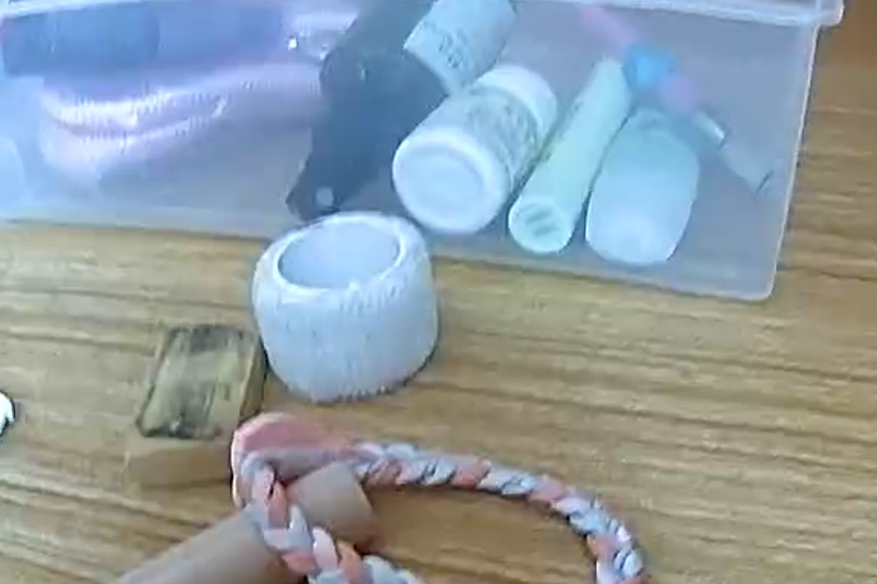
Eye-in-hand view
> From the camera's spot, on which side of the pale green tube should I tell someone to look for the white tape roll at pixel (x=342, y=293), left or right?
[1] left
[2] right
1
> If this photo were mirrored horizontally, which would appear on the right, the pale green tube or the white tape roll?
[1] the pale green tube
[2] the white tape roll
2
